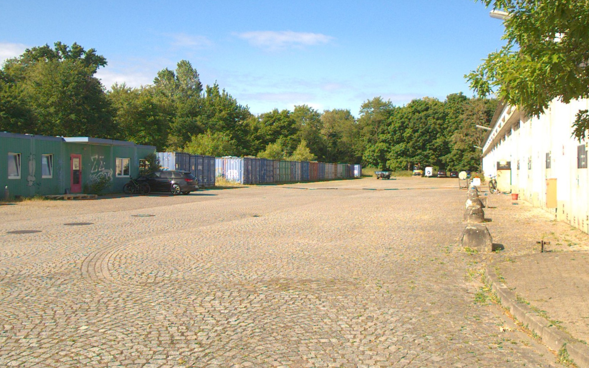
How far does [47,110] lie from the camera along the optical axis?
59339 millimetres

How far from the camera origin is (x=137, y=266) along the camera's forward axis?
9556 millimetres

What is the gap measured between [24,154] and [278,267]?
22.9 metres

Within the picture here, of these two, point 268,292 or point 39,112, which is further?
point 39,112

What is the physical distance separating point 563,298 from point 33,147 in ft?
89.8

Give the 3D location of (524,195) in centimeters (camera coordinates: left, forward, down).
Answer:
(-1032, 2715, 49)

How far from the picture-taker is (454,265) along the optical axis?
950cm

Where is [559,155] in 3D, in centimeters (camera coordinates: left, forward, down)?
(-685, 1561, -71)

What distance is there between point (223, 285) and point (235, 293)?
54 centimetres

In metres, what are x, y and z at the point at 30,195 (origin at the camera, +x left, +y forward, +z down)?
(12.83, 28.69, 0.52)

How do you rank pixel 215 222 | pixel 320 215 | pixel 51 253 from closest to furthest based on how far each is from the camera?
pixel 51 253, pixel 215 222, pixel 320 215

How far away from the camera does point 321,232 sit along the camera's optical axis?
554 inches

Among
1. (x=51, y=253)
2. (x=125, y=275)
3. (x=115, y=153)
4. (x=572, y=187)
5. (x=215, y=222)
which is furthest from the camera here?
(x=115, y=153)

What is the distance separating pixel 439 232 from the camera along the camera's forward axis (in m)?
13.5

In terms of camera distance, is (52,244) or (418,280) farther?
(52,244)

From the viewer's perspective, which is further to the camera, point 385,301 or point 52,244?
point 52,244

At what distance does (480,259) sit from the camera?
9925 millimetres

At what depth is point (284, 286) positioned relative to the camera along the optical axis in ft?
25.6

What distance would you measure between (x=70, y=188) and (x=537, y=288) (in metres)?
28.8

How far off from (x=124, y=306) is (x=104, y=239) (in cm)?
705

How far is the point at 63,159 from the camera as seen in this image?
31307 millimetres

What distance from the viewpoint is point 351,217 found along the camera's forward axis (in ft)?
61.8

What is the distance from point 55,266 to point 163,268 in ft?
6.13
